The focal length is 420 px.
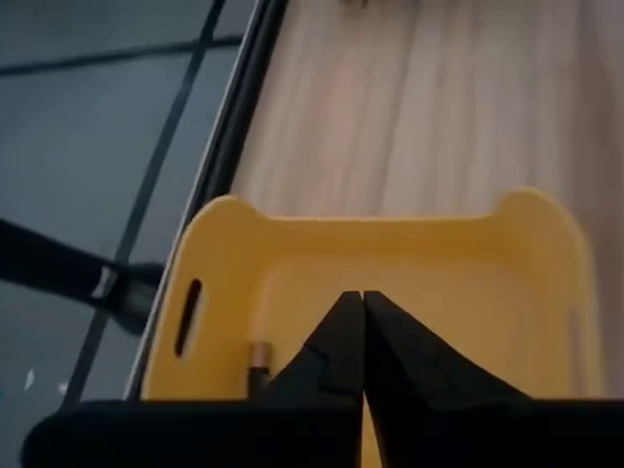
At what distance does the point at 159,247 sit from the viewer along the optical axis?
1.447 meters

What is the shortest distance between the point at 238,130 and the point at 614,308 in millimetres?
293

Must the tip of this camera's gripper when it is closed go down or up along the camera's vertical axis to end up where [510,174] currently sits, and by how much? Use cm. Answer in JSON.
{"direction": "up", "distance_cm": 5.8}

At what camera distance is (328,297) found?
280 millimetres

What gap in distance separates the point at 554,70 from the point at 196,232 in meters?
0.255

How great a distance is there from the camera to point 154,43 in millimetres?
1920

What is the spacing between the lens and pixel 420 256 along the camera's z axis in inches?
10.40

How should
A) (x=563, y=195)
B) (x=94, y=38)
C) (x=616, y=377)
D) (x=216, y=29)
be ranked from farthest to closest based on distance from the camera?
(x=94, y=38) > (x=216, y=29) > (x=563, y=195) > (x=616, y=377)

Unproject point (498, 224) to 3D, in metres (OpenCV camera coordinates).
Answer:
(0.098, -0.005, 0.217)

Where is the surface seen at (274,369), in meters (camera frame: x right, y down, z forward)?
(-0.024, 0.089, 0.275)

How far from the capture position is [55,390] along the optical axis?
1.404 metres

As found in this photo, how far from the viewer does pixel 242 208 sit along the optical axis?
10.08 inches

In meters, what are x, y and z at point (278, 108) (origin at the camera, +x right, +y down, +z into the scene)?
(-0.028, -0.107, 0.361)

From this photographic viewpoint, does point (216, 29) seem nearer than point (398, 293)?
No

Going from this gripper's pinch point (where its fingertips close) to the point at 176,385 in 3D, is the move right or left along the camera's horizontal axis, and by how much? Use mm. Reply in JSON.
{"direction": "left", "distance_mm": 85}

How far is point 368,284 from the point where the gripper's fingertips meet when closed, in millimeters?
165

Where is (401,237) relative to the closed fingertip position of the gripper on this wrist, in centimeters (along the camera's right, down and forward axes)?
(4.2, -1.8, 14.7)

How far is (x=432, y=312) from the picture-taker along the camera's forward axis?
251mm

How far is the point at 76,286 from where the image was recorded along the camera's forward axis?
115.1 centimetres

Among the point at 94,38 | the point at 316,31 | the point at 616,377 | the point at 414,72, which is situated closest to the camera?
the point at 616,377

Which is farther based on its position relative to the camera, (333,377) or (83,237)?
(83,237)

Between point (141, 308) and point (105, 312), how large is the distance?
110 mm

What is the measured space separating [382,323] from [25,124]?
2524mm

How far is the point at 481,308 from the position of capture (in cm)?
24.1

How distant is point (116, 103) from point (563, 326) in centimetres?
201.6

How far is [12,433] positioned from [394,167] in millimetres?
1701

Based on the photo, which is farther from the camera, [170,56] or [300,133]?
[170,56]
